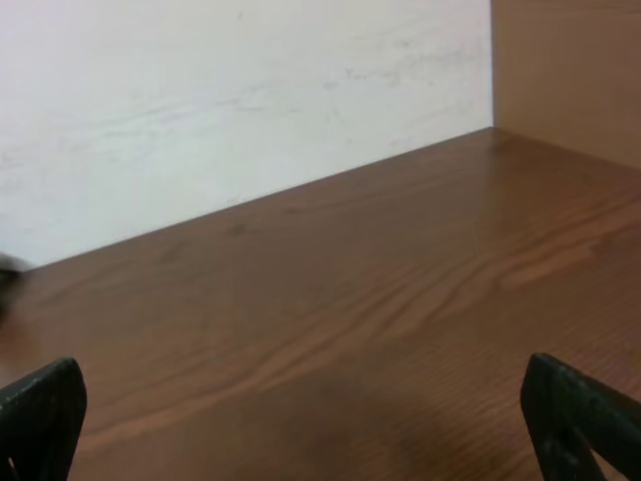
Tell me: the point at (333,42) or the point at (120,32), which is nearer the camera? point at (120,32)
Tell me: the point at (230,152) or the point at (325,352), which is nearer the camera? point at (325,352)
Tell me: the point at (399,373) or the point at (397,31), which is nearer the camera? point at (399,373)
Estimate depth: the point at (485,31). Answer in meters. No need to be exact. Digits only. 0.63
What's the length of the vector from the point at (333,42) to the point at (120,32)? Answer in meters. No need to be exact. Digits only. 0.26
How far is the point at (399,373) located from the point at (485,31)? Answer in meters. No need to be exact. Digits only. 0.54
